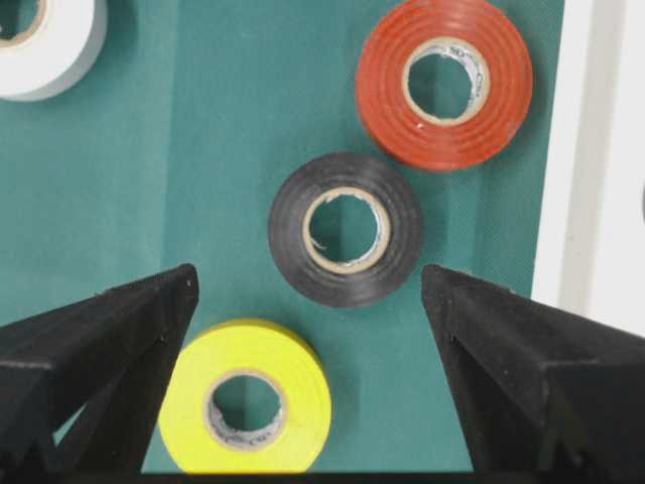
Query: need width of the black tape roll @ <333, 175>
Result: 64 millimetres
